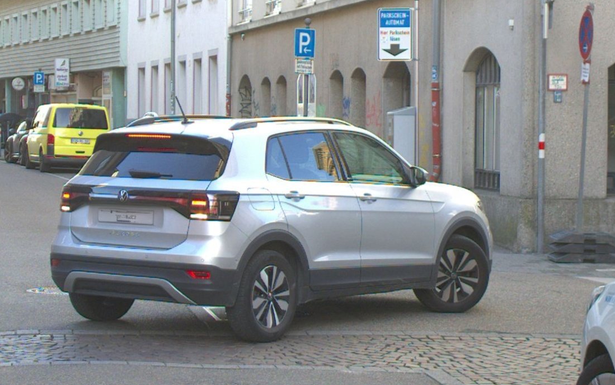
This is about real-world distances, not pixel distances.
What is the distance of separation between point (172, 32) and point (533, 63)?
106ft

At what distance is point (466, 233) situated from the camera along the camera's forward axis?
1550cm

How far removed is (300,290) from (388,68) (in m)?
17.8

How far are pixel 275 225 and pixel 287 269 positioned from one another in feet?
1.46

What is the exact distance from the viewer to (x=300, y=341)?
13665mm

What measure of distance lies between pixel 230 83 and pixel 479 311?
1263 inches

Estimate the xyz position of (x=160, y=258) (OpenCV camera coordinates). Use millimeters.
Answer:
(-1030, 456, 13407)

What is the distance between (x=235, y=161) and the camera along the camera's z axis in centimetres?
1348

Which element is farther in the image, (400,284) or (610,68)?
(610,68)

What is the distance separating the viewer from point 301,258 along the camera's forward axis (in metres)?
13.6

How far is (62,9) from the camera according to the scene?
71.8m

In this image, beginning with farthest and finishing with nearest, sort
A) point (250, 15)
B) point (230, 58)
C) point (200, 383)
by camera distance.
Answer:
point (230, 58) > point (250, 15) > point (200, 383)

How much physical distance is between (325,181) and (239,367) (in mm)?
2130

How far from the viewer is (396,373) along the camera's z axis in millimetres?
12320

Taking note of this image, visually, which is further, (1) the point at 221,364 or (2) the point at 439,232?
(2) the point at 439,232

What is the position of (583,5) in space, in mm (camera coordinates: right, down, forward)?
(3359, -2258, 23494)

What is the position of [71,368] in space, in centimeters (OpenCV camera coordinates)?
(-147, 109, 1194)

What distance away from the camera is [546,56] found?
23441 mm

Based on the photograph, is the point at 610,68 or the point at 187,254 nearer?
the point at 187,254

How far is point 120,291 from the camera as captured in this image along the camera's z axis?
45.1 ft

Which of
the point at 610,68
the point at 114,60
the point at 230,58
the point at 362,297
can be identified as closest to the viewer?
the point at 362,297

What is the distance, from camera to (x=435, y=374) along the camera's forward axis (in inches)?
489

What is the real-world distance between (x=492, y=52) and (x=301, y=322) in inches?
495
